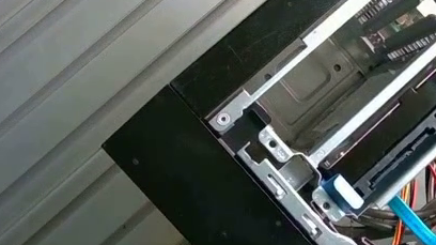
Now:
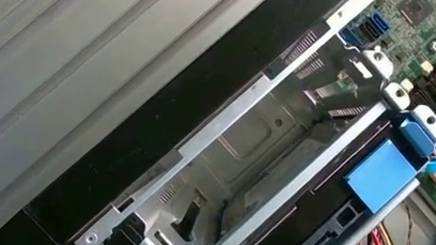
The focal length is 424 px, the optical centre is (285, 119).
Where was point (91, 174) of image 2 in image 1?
[229, 55]
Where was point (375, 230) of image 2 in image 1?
[435, 165]
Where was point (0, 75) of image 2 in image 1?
[73, 19]
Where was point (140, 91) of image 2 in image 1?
[205, 37]
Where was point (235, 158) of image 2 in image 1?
[296, 101]
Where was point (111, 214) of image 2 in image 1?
[242, 96]
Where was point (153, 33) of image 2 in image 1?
out of view
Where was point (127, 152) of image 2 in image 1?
[261, 36]
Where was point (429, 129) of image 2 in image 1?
out of view
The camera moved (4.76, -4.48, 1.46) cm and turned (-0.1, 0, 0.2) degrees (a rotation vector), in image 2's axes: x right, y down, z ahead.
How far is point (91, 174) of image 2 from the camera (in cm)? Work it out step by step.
Same point in image 1: (229, 55)
Lens distortion: small
Without the rotation = (229, 55) rotated by (0.1, 0, -0.2) degrees = (229, 54)
Disparity in x = 229 − 91 = 138 px
Pixels from centre = 229 − 285 = -56 px
Depth = (focal length × move right − pixels from centre × move ahead) ÷ disparity = (424 × 4.76 − (-56) × 1.46) ÷ 138 = (2018.24 − (-81.76)) ÷ 138 = 2100 ÷ 138 = 15.2 cm
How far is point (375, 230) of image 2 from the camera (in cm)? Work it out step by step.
Same point in image 1: (435, 165)
Lens distortion: small
Without the rotation = (435, 165) rotated by (0.1, 0, -0.2) degrees = (435, 164)
Disparity in y = 164 − 230 = -66 px
Pixels from centre = 164 − 119 = 45 px
Depth = (focal length × move down − pixels from centre × move ahead) ÷ disparity = (424 × (-4.48) − 45 × 1.46) ÷ (-66) = (-1899.52 − 65.7) ÷ (-66) = -1965.22 ÷ (-66) = 29.8 cm
